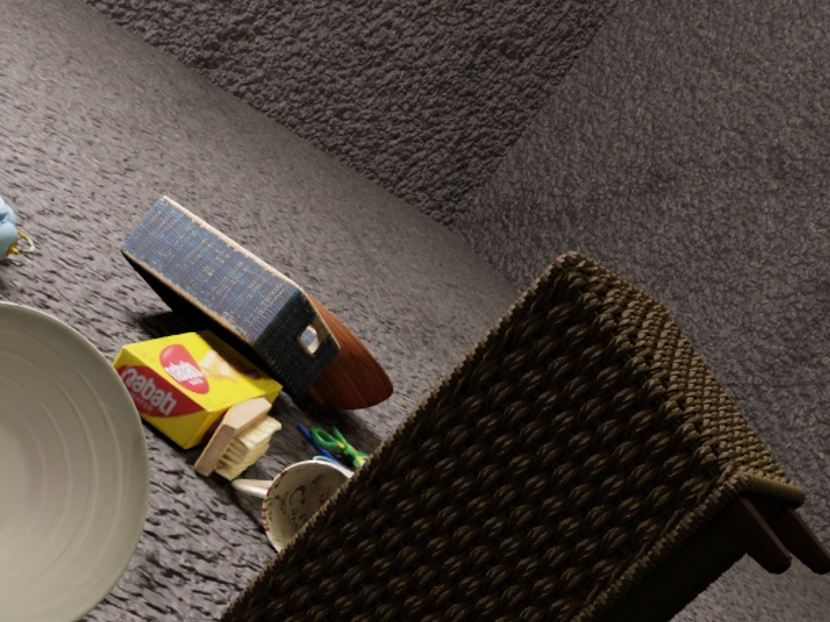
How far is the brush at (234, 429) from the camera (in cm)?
102.7
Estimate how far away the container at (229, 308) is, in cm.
120.1
